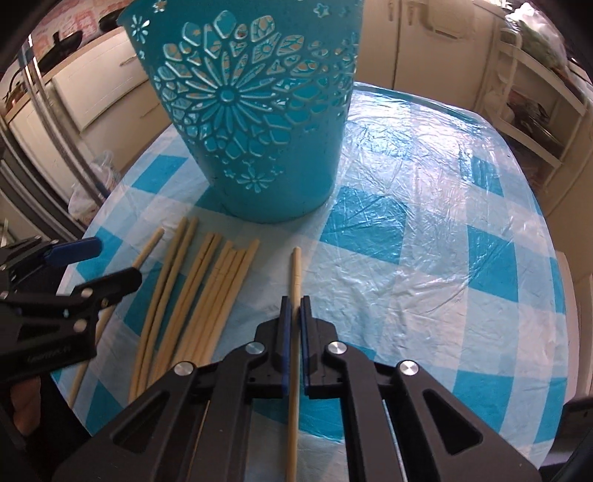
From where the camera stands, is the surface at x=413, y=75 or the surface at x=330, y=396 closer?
Comparing how far the surface at x=413, y=75 and the surface at x=330, y=396 are from the camera, the nearer is the surface at x=330, y=396.
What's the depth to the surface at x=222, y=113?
Along the camera's viewing axis, the surface at x=222, y=113 is 0.081 m out.
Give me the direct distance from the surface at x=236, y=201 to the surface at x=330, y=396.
The surface at x=236, y=201 and the surface at x=330, y=396 are 0.122 m apart.
